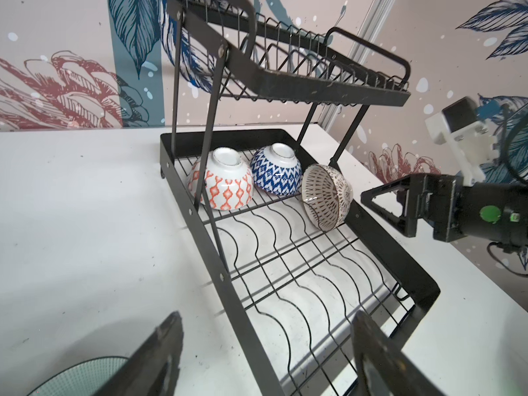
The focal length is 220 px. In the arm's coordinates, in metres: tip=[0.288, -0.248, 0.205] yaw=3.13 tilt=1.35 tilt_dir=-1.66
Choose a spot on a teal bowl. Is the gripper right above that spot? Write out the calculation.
Teal bowl: pixel (83, 377)
Spot straight below the gripper: below the picture
Offset right in the picture ≈ -0.097 m
Offset up in the picture ≈ 0.003 m
Picture right, in the arm's axes = (cos(yaw), sin(yaw)) = (cos(3.13), sin(3.13)) = (-1.000, 0.012)
Picture up, in the arm's axes = (-sin(yaw), cos(yaw)) = (-0.012, -1.000)
Move = offset right · picture right + offset up · picture up = -0.097 · (-1.000, 0.012) + 0.003 · (-0.012, -1.000) = (0.097, -0.004) m
Target = tip + move = (0.288, -0.248) + (0.097, -0.004) = (0.385, -0.252) m
Length of the move = √(0.097² + (-0.004)²) = 0.097 m
Lined up (within 0.02 m)? 0.097 ≥ 0.02, so no
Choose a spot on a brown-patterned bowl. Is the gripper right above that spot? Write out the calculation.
Brown-patterned bowl: pixel (325, 195)
Spot straight below the gripper: below the picture
Offset right in the picture ≈ 0.154 m
Offset up in the picture ≈ 0.265 m
Picture right, in the arm's axes = (cos(yaw), sin(yaw)) = (cos(3.13), sin(3.13)) = (-1.000, 0.012)
Picture up, in the arm's axes = (-sin(yaw), cos(yaw)) = (-0.012, -1.000)
Move = offset right · picture right + offset up · picture up = 0.154 · (-1.000, 0.012) + 0.265 · (-0.012, -1.000) = (-0.157, -0.263) m
Target = tip + move = (0.288, -0.248) + (-0.157, -0.263) = (0.131, -0.511) m
Length of the move = √((-0.157)² + (-0.263)²) = 0.306 m
Lined up (within 0.02 m)? 0.306 ≥ 0.02, so no
